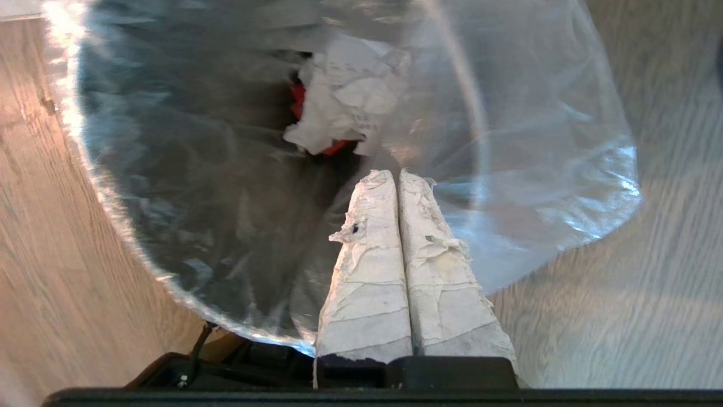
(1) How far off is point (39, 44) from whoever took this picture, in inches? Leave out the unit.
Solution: 21.0
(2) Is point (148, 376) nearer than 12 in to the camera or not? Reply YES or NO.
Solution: NO.
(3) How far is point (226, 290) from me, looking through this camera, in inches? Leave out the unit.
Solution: 7.8
